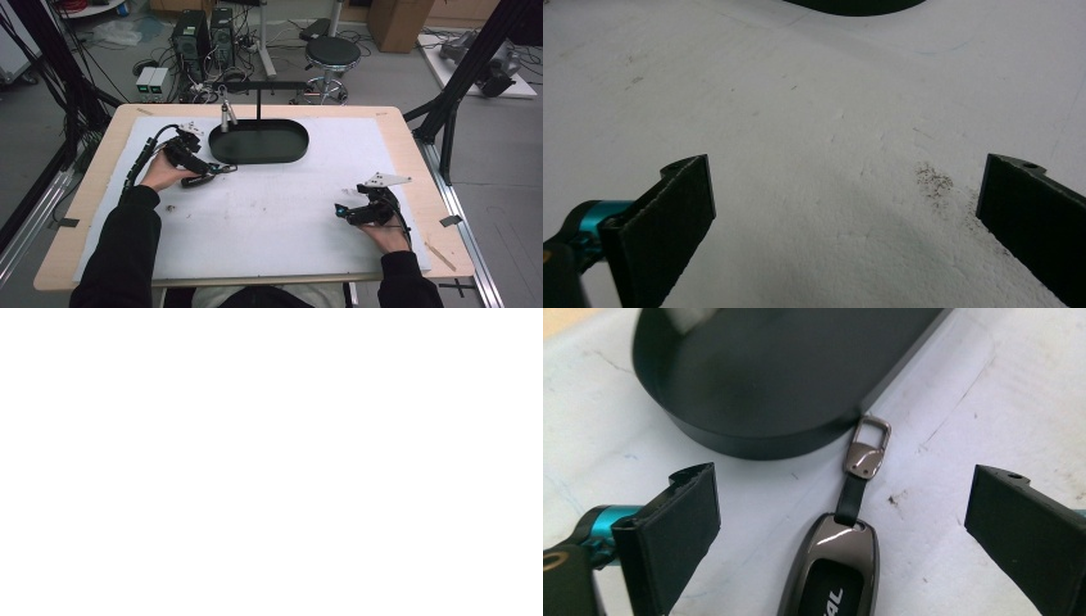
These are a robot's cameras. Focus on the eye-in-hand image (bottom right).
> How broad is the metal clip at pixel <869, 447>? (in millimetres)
19 millimetres
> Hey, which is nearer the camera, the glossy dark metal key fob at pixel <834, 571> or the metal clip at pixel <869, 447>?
the glossy dark metal key fob
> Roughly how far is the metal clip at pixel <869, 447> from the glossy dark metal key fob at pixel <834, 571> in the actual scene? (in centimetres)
7.4 centimetres
